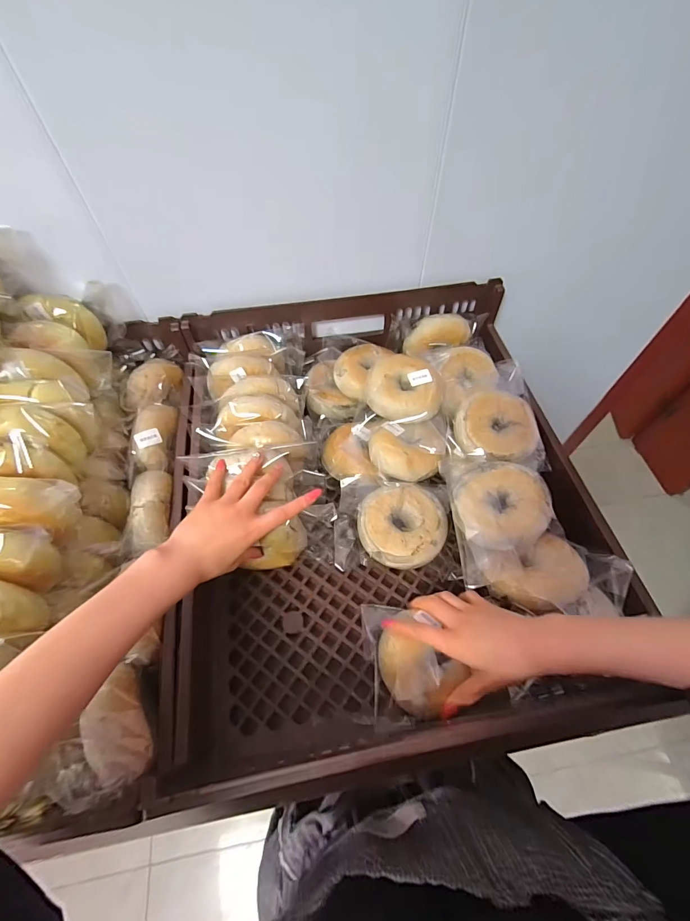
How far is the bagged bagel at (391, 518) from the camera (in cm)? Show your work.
Endpoints: (333, 524), (448, 524)
Real span ≈ 15.4 cm
Span in pixels = 448 − 333 = 115 px
Focal length ≈ 380 px
Distance from the camera = focal length × real span ÷ span in pixels = 380 × 15.4 ÷ 115 = 50.9 cm
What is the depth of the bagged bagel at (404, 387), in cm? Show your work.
Endpoints: (365, 387), (442, 387)
Real span ≈ 10.8 cm
Span in pixels = 442 − 365 = 77 px
Distance from the camera = focal length × real span ÷ span in pixels = 380 × 10.8 ÷ 77 = 53.3 cm
